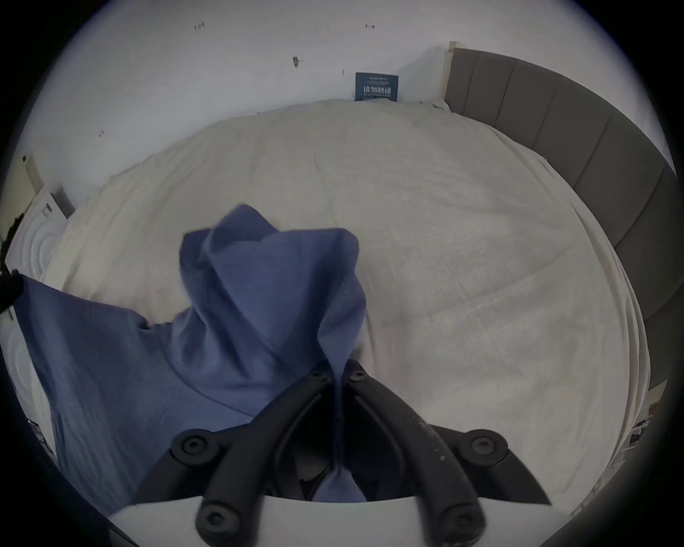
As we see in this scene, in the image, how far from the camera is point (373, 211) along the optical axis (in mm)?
190

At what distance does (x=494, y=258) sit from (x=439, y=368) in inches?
4.77

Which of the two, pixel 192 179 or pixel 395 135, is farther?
pixel 395 135

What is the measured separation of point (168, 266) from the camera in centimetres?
15.9

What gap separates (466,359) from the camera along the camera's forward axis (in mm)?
119

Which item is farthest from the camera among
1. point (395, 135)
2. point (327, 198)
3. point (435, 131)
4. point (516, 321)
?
point (435, 131)

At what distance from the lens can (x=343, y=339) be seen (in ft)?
0.372

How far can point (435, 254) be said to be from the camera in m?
0.163

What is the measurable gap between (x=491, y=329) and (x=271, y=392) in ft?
0.553

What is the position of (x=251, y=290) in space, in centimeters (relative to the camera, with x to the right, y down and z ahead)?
(-6.2, 1.1, 12.8)

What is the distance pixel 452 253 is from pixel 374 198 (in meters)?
0.096

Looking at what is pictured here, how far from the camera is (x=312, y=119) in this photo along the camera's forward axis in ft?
1.251

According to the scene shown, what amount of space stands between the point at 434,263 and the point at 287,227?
0.135 m

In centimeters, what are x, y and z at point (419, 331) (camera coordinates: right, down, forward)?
(5.4, 4.0, 13.1)

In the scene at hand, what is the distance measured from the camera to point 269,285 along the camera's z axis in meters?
0.130

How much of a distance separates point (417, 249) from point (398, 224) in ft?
0.102

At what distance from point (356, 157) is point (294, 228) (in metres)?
0.154

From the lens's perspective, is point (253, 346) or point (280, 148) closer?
point (253, 346)

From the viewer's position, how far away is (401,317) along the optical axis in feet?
0.449

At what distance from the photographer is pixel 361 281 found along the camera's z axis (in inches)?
5.96

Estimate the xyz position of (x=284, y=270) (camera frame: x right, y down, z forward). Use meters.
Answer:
(-0.040, -0.002, 0.134)

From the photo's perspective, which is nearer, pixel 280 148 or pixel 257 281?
pixel 257 281

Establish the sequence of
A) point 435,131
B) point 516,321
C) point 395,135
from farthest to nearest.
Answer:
point 435,131 → point 395,135 → point 516,321
